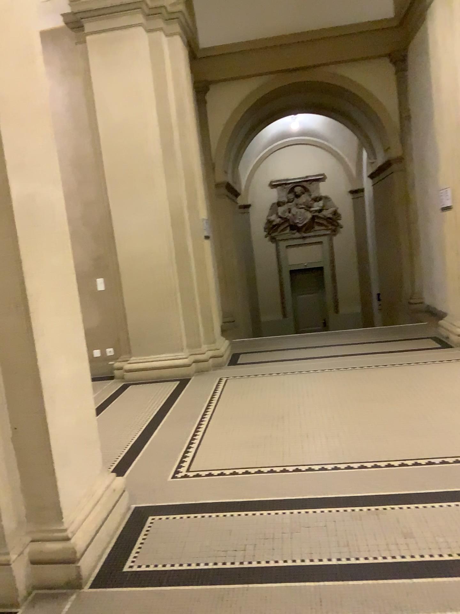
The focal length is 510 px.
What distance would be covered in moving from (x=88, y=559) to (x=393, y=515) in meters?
1.49

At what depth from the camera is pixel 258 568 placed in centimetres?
228

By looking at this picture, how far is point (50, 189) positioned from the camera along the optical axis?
2439 millimetres

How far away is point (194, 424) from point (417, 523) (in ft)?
7.00

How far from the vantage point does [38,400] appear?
2.28m

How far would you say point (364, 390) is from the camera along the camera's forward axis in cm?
461

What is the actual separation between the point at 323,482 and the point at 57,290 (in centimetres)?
186

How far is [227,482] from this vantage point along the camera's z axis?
124 inches

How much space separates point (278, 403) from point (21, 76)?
10.9 feet

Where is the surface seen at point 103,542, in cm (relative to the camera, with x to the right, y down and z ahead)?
(-62, 118, 249)

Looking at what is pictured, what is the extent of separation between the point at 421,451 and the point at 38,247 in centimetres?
259

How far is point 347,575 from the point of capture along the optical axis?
216cm

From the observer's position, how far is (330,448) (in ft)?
11.3

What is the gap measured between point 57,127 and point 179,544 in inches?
86.6

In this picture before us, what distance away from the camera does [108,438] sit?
4.09m

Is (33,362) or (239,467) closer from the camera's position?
(33,362)

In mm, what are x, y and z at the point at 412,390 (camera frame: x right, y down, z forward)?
(1590, 786, 4418)

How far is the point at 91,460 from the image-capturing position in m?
2.70

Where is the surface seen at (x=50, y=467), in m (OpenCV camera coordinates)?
(-0.81, 0.76, 2.32)
